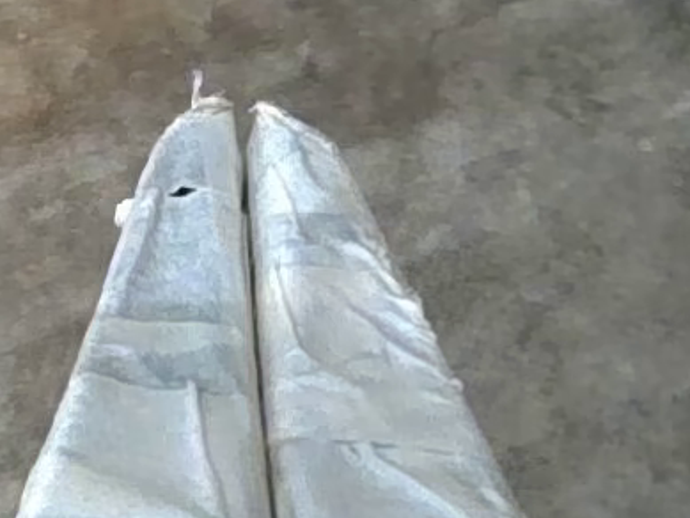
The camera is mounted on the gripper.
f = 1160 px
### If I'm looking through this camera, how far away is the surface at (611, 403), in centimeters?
80.0 cm

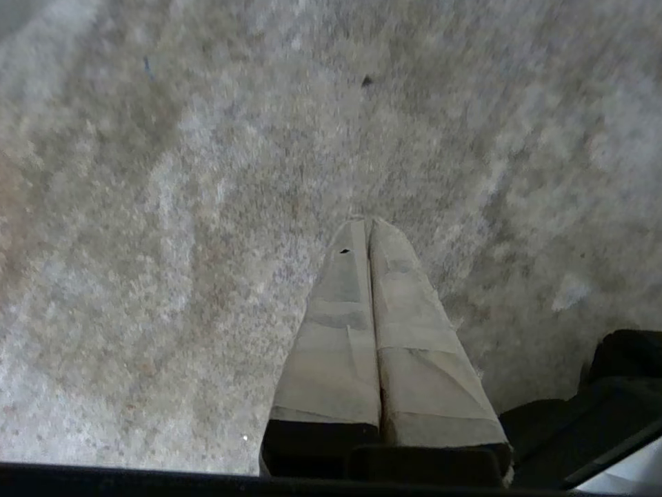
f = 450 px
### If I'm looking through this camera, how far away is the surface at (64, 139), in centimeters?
52.3 cm

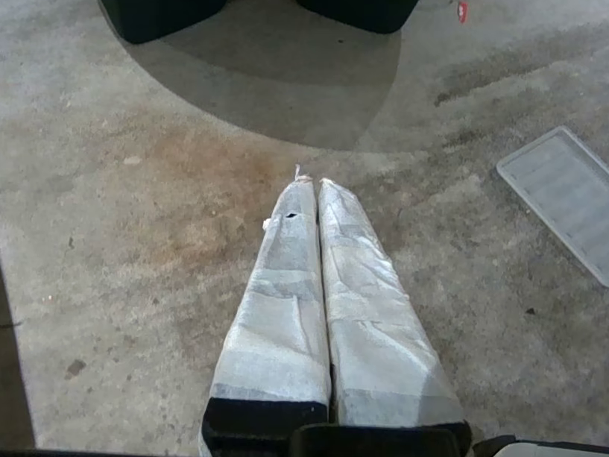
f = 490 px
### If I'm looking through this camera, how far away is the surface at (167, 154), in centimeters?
81.9 cm

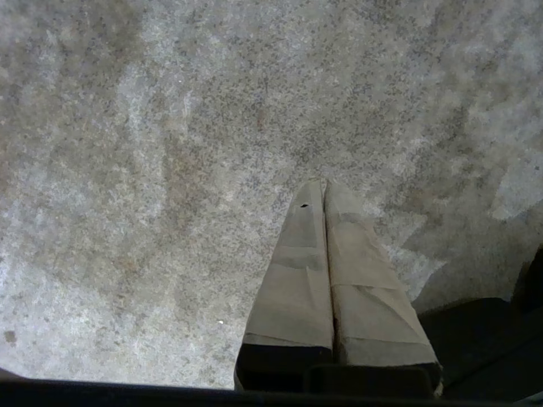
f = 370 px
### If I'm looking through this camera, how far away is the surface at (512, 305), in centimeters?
49.4 cm

